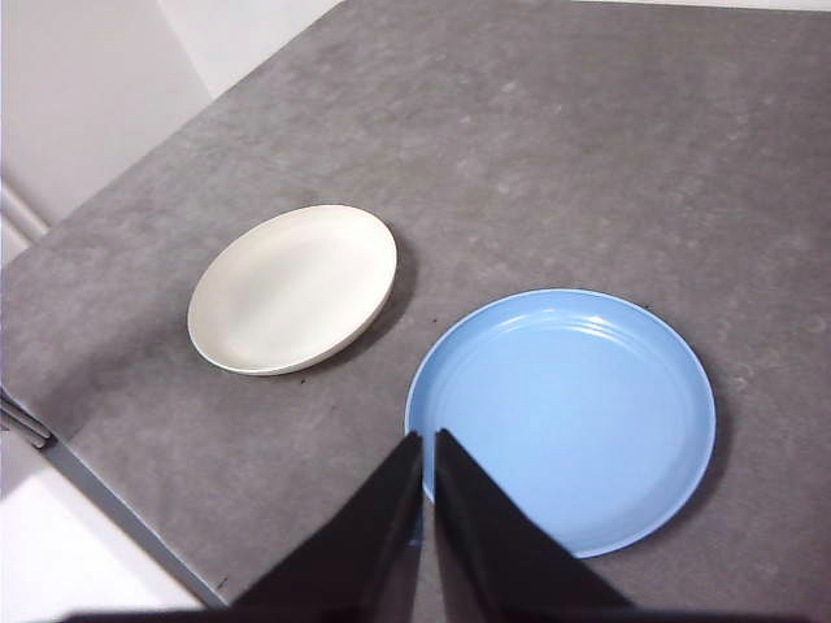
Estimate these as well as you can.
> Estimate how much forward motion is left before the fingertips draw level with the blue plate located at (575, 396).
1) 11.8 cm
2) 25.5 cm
2
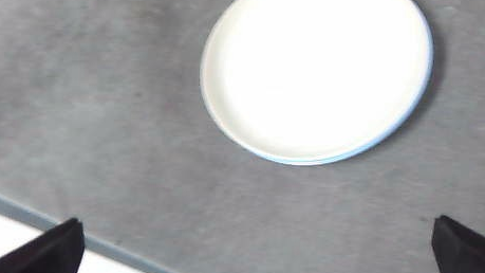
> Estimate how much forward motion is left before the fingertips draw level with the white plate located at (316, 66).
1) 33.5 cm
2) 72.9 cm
1
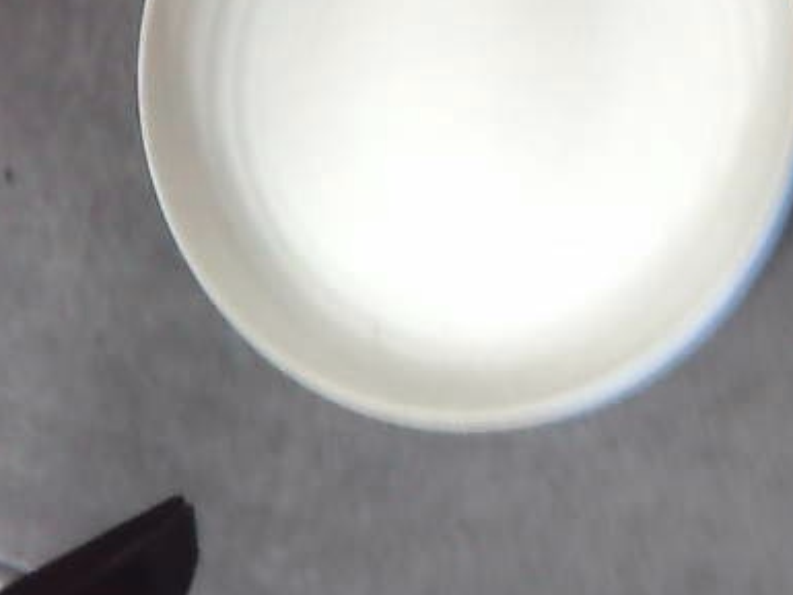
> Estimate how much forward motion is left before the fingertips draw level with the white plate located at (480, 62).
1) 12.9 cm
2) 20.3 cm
2
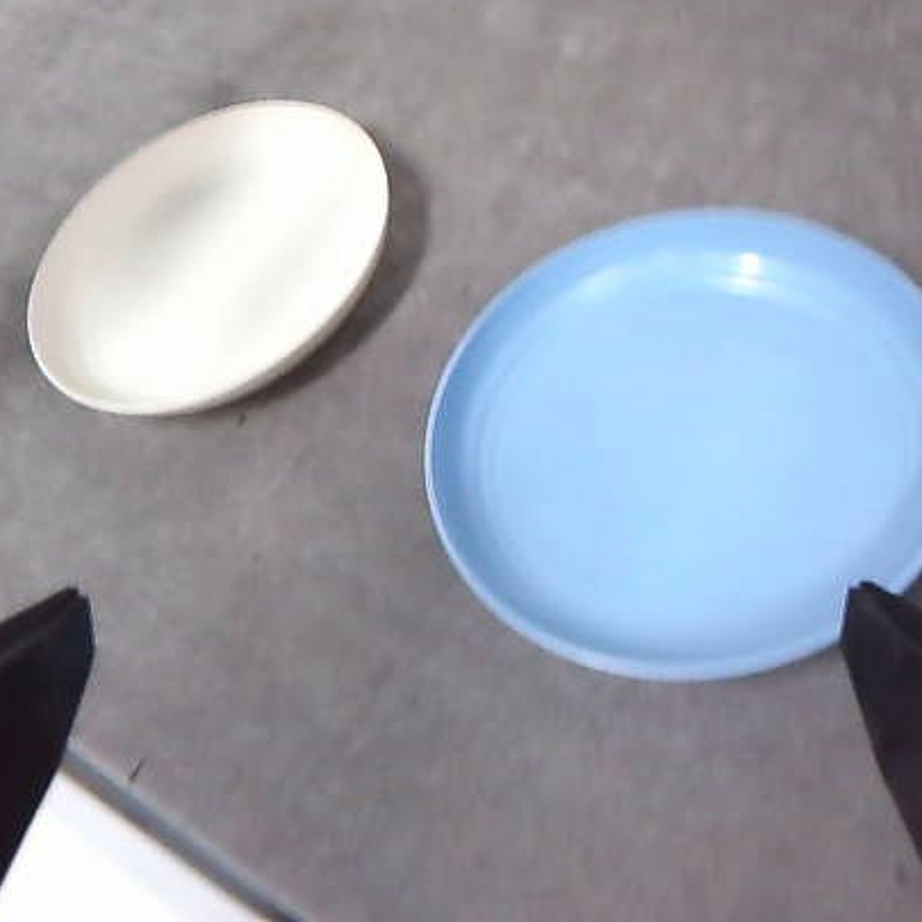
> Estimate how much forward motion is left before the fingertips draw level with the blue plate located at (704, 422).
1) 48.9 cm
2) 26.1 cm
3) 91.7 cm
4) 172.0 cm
2
